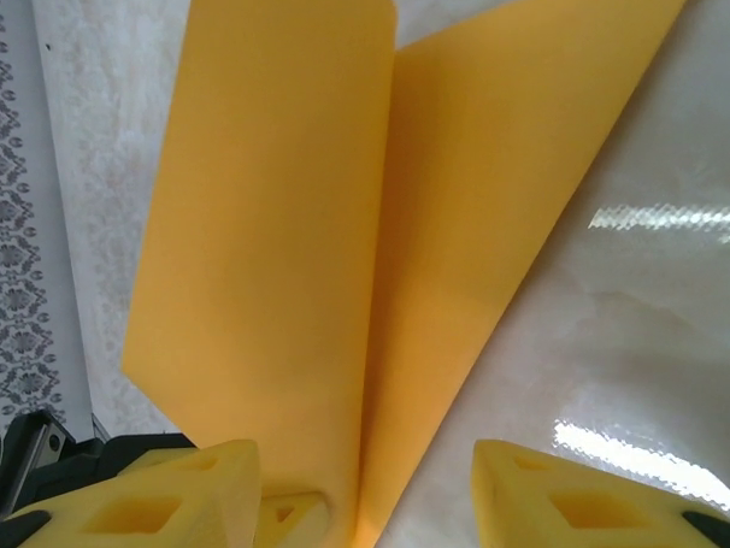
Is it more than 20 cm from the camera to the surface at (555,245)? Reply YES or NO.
NO
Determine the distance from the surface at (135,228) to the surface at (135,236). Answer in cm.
My estimate is 0.7 cm.
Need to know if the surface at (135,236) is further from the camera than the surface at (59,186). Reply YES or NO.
NO
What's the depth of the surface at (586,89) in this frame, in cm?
10.0 cm from the camera.
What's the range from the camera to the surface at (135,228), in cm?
Roughly 37.7 cm from the viewpoint.
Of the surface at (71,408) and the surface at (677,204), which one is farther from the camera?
The surface at (71,408), it's more distant.
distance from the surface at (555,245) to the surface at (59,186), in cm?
Best guess: 70.5 cm.
